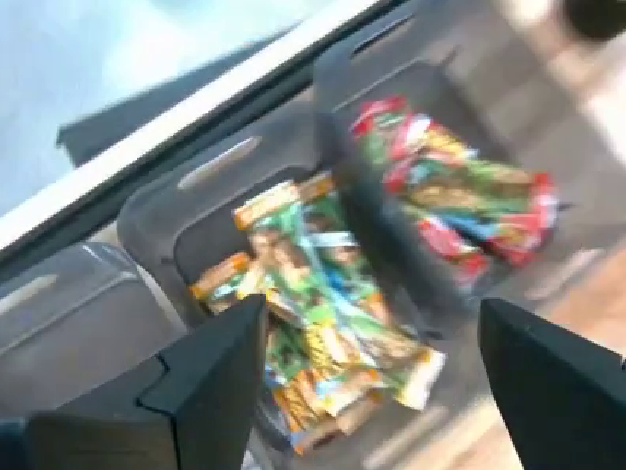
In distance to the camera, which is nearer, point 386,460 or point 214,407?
point 214,407

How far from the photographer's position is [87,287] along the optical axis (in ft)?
1.04

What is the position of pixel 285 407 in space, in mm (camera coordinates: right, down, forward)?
(-16, 106, 292)

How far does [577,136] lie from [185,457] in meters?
0.40

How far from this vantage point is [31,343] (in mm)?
312

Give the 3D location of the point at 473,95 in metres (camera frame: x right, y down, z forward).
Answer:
(0.126, -0.109, 0.365)

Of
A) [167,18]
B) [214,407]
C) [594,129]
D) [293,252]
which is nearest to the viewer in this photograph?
[214,407]

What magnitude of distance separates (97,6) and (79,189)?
1079 millimetres

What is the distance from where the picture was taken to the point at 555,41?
0.38 metres

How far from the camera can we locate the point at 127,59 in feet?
3.79

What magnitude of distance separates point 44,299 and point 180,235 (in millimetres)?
97

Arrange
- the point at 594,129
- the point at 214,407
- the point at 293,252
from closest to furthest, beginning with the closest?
1. the point at 214,407
2. the point at 293,252
3. the point at 594,129

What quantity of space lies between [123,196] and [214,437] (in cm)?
26.4

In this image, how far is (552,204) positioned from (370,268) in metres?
0.14

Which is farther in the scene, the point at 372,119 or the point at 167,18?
the point at 167,18

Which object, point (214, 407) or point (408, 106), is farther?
point (408, 106)

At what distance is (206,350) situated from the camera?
0.08 meters

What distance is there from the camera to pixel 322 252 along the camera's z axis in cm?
29.7

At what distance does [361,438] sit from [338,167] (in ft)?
0.57

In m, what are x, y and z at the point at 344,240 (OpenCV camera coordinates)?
(0.021, 0.004, 0.306)

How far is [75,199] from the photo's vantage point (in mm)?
304

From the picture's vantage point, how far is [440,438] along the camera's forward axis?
0.32 meters

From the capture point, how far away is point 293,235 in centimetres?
29.1
